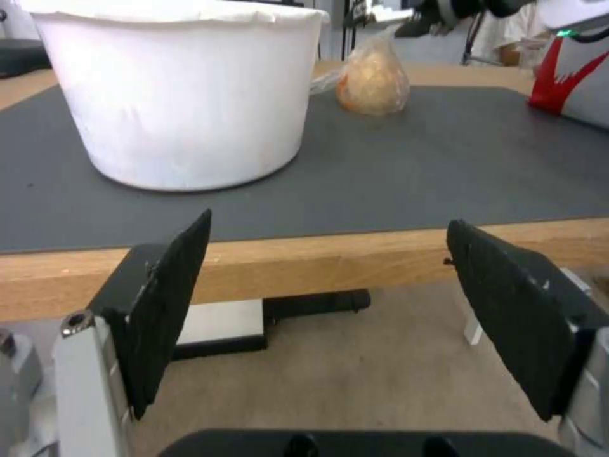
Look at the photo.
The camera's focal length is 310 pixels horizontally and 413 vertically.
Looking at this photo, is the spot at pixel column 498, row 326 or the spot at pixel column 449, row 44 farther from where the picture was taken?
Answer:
spot at pixel column 449, row 44
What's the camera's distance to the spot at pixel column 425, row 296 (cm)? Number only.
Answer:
139
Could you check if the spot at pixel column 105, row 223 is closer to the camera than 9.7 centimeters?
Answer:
no
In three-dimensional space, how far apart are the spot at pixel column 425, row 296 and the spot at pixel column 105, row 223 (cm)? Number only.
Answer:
139
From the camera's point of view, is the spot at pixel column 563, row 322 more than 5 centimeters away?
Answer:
yes
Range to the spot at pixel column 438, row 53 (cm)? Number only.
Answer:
306
